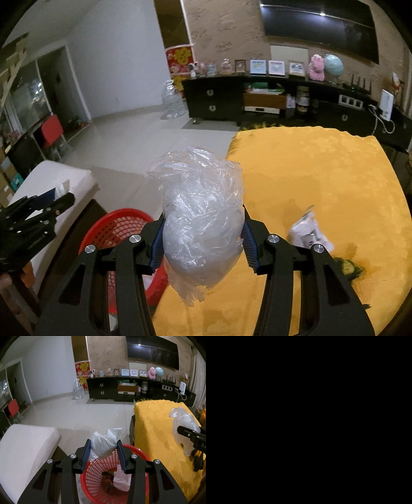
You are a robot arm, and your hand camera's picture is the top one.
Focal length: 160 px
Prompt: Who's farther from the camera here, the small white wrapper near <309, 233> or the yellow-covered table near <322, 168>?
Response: The yellow-covered table.

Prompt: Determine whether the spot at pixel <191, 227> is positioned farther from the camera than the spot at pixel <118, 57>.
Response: No.

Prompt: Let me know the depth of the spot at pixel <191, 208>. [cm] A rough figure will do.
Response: 9cm.

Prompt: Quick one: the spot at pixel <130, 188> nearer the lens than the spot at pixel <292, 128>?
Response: No.

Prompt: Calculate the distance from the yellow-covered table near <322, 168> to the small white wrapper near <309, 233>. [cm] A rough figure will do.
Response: 20cm.

